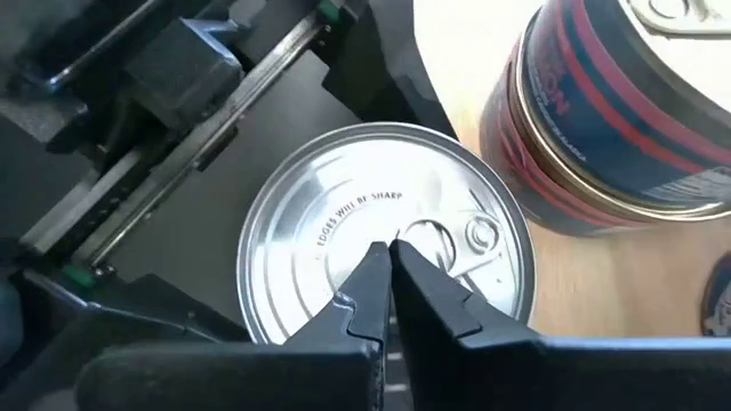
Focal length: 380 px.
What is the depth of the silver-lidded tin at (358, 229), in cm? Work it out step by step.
True size: about 8.5 cm
Opposite edges: (240, 240), (522, 215)
Size in the image = sqrt((522 - 240)^2 + (240 - 215)^2) = 283 px
Depth = focal length * true size / size in the image = 380 * 8.5 / 283 = 11.4 cm
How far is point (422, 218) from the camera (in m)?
0.11
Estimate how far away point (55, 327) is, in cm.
7.7
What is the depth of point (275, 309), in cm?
10.8
